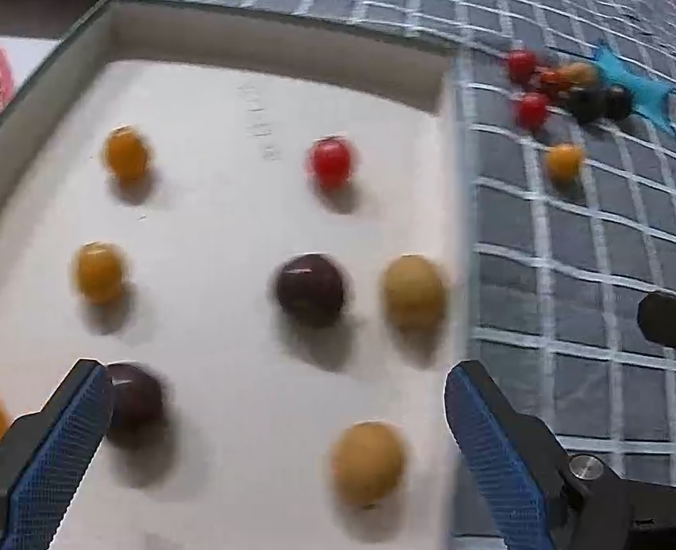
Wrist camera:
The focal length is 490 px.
Give an estimate of the distance between the spot at pixel (592,171) and the spot at pixel (84,42). Use meters. Roughly is fine. 0.31
Tell me the distance between the camera and the spot at pixel (272,473). Use meters. Roughly is fine. 0.16
Find the depth of the spot at pixel (309,455). Use meters. Roughly is fine. 0.16
What is the depth value of the spot at pixel (586,29)? Use meters. Roughly is fine. 0.37
closest to cam between the spot at pixel (84,42) and the spot at pixel (158,408)? spot at pixel (158,408)
In terms of distance to the camera, which is greater: the spot at pixel (2,278) or the spot at pixel (592,171)? spot at pixel (592,171)
